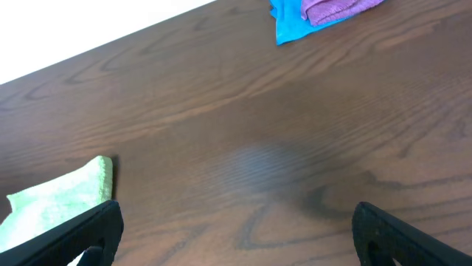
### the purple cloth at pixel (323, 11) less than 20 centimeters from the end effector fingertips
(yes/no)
No.

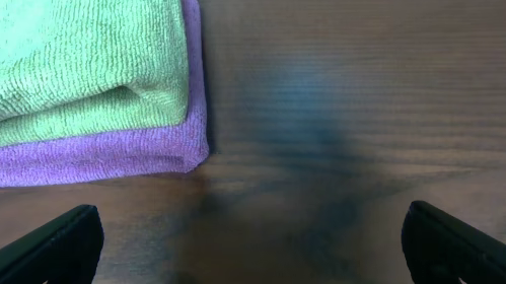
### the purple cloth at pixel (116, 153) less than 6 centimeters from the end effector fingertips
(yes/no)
No.

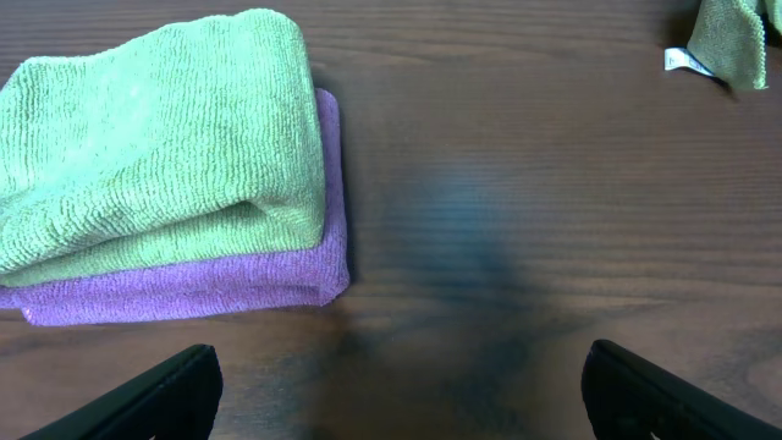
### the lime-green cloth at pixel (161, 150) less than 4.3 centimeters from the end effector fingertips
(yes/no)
No.

